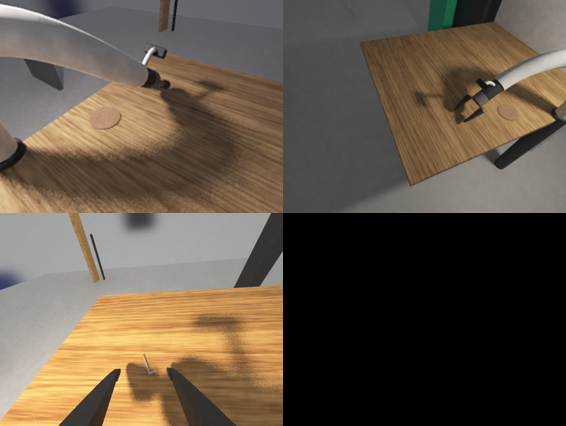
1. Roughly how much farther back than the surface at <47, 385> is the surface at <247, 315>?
Around 9.1 centimeters deeper.
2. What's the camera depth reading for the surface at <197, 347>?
Approximately 19.1 centimeters.
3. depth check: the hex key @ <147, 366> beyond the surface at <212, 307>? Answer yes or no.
no
